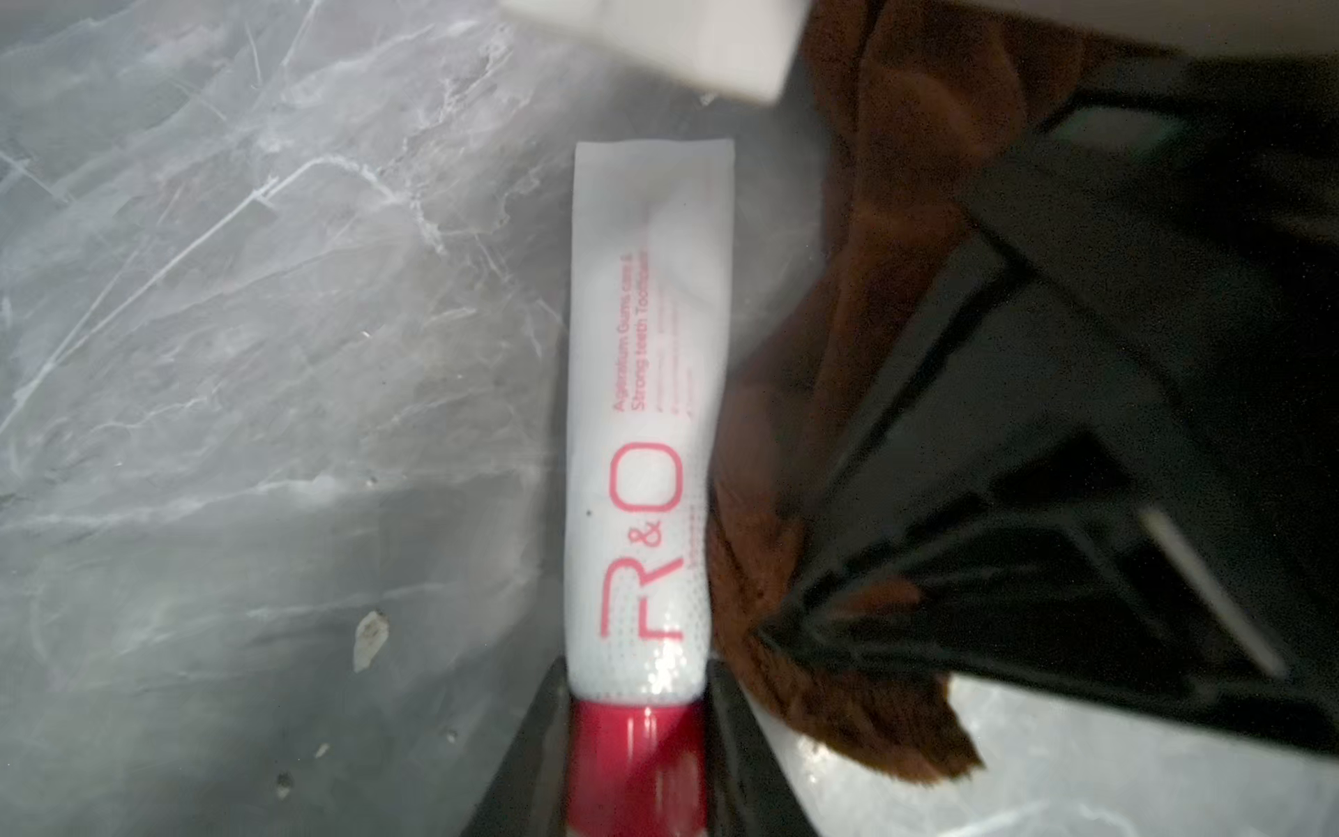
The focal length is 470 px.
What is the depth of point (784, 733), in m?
0.109
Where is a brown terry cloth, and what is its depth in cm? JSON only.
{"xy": [932, 77], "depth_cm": 12.2}
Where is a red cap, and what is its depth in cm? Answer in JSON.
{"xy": [634, 757], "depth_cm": 8.7}
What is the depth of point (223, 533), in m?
0.129
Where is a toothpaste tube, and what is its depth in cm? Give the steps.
Position in the image: (616, 440)
Edge pixels: (567, 486), (705, 489)
Apparent span = √((705 - 567)² + (489 - 486)²) = 138 px
True span ≈ 3.2 cm
Distance = focal length × true span / apparent span = 470 × 3.2 / 138 = 10.9 cm
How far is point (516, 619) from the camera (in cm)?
11.9
